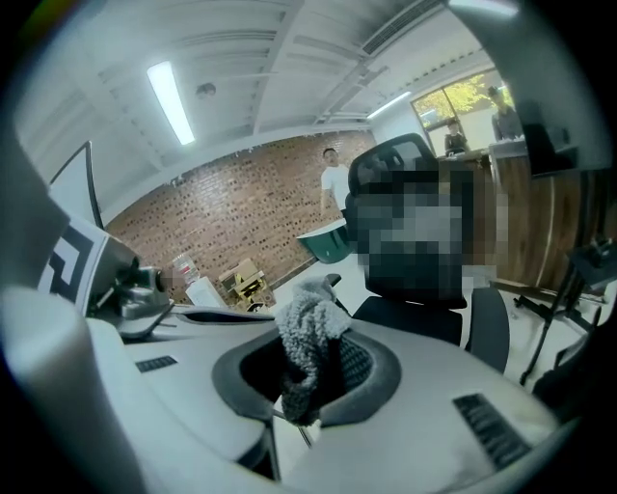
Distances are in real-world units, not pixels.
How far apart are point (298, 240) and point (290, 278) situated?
0.708 meters

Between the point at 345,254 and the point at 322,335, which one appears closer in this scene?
the point at 322,335

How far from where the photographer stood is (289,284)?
247.3 centimetres

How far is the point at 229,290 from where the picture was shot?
6.016ft

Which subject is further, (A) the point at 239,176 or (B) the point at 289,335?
(A) the point at 239,176

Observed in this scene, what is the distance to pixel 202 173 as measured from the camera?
76.43 inches

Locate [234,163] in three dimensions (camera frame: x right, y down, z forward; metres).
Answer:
(-1.274, -1.390, 2.161)

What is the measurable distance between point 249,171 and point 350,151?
2.516 meters

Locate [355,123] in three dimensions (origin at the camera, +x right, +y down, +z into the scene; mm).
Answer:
(1220, -3171, 3100)

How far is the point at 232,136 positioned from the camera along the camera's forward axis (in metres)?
2.063

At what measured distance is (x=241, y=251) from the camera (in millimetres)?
2264

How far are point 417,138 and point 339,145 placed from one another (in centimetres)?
341.5

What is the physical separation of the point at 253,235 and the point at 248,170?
3.791ft

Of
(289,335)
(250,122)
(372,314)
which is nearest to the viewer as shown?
(289,335)

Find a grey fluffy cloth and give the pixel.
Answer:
[308,337]

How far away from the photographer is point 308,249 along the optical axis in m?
2.744

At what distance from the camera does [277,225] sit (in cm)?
252.3

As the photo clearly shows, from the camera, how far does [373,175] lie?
51.7 cm
